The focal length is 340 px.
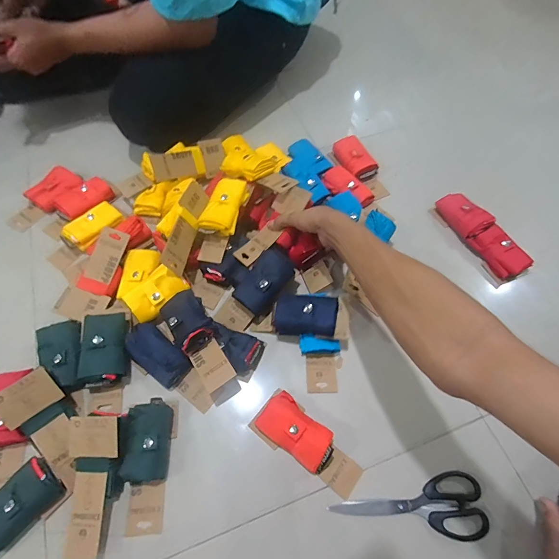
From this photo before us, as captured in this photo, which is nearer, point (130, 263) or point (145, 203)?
point (130, 263)

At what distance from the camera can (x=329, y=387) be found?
50.6 cm

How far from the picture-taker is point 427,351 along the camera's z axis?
0.30 metres

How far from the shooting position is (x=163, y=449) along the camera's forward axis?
0.45m

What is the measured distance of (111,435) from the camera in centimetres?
43.2

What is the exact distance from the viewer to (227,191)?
58.3 cm

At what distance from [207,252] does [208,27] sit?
0.42 metres

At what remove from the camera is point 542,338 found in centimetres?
57.3

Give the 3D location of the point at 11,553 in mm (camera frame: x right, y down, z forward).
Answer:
(-326, 334, 411)

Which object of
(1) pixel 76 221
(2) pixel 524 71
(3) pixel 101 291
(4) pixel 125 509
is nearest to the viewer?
(4) pixel 125 509

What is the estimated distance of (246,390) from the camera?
0.50 meters

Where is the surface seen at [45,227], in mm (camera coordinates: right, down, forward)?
(-447, -99, 660)

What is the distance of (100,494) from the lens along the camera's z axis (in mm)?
418

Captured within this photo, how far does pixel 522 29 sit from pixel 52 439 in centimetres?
172.4

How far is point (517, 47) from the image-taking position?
1239 millimetres

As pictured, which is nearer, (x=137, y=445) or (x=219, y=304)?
(x=137, y=445)

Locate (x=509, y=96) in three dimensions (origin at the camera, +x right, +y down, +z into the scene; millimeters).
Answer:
(917, -728, 1380)

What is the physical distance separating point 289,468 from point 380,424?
14.1cm

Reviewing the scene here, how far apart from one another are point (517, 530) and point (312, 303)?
38.6 centimetres

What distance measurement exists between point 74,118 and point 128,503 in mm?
869

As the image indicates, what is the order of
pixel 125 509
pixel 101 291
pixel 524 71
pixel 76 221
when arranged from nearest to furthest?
pixel 125 509 → pixel 101 291 → pixel 76 221 → pixel 524 71

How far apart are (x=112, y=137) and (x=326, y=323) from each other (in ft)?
2.12
